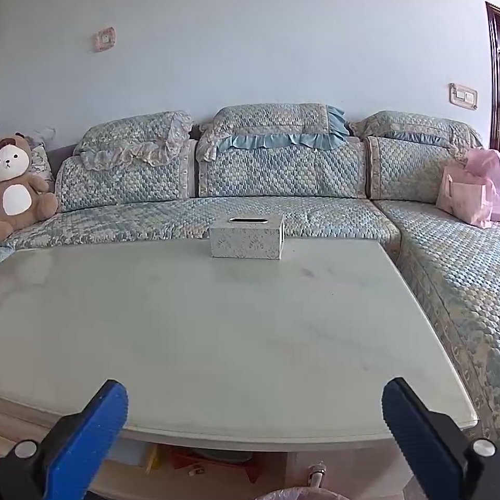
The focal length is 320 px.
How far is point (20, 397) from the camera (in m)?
0.42
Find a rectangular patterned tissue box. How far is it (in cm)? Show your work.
Pixel: (248, 238)
Edges: (209, 237), (283, 237)
Size in pixels = 283 - 209 = 74 px
Actual size: about 19.6 cm
Distance = focal length * actual size / size in pixels = 320 * 19.6 / 74 = 84.8 cm
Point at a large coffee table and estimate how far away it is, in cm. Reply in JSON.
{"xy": [196, 337], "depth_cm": 57.0}
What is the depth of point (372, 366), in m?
0.48
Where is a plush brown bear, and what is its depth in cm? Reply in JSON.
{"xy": [13, 188], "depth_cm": 144.3}
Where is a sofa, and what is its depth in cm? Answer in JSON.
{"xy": [492, 285], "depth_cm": 78.0}
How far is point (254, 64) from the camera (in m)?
1.64
